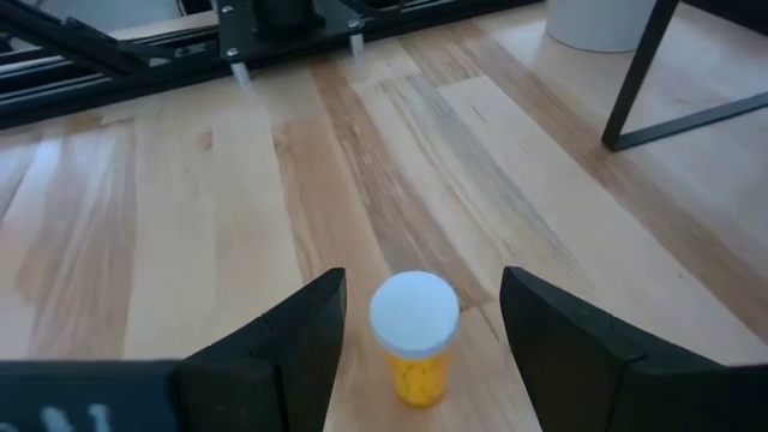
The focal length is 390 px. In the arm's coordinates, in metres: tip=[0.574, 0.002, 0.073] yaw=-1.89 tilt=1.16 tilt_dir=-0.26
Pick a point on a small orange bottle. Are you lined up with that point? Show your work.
Small orange bottle: at (413, 339)
Spot straight below the gripper: (426, 300)
Offset right in the picture ~ -0.004 m
Offset up in the picture ~ -0.012 m
Picture right, in the arm's axes = (cos(yaw), sin(yaw)) = (cos(-1.89), sin(-1.89)) = (-0.314, -0.949)
Picture up, in the arm's axes = (-sin(yaw), cos(yaw)) = (0.949, -0.314)
Move = offset right * picture right + offset up * picture up = -0.004 * (-0.314, -0.949) + (-0.012) * (0.949, -0.314) = (-0.010, 0.008) m
Target = tip + move = (0.574, 0.002) + (-0.010, 0.008) = (0.564, 0.010) m
Distance to move = sqrt((-0.010)**2 + 0.008**2) = 0.013 m
Lined up (within 0.02 m)? 0.013 < 0.02, so yes
